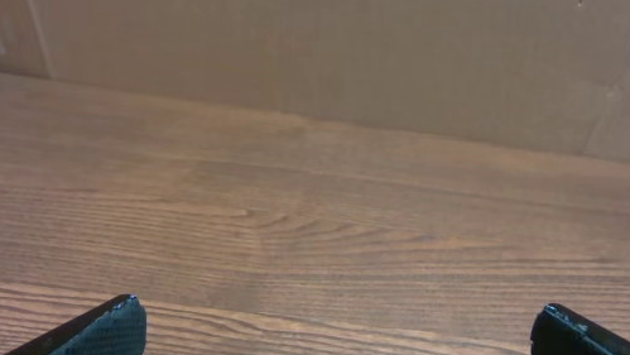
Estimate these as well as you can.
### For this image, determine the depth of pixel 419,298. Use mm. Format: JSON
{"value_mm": 328}

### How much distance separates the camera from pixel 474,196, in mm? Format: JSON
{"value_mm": 473}

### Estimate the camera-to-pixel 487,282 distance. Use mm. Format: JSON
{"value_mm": 351}

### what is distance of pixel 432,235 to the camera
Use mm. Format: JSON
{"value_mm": 401}

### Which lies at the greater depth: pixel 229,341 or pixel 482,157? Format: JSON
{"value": "pixel 482,157"}

